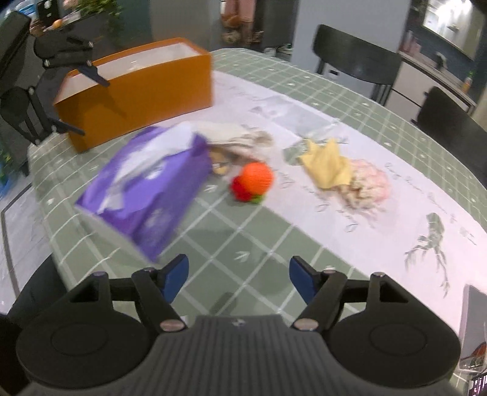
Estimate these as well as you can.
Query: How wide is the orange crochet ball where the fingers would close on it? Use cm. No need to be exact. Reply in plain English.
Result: 4 cm wide.
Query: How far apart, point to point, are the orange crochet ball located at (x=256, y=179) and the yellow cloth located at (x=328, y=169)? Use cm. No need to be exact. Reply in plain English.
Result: My estimate is 11 cm.
